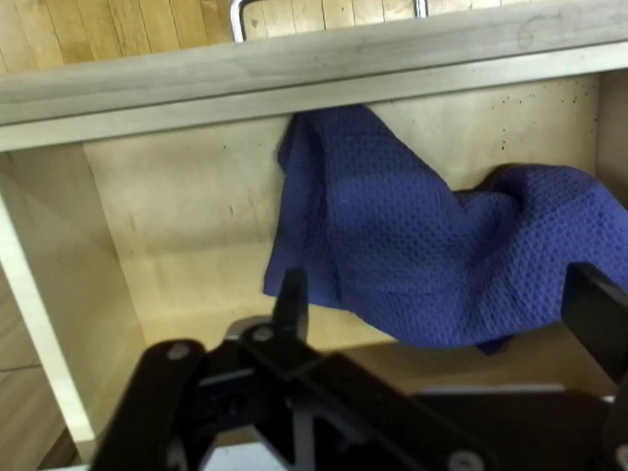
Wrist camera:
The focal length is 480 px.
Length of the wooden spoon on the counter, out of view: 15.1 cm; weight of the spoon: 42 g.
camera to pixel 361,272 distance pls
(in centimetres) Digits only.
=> 29.4
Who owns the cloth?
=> I can't tell from the photo who owns the cloth.
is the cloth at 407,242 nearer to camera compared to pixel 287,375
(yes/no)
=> no
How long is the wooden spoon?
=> The wooden spoon is 15.1 cm long.
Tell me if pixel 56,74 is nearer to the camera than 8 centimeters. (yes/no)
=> no
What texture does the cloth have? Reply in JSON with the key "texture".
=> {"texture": "waffle weave"}
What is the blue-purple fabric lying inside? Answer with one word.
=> Drawer
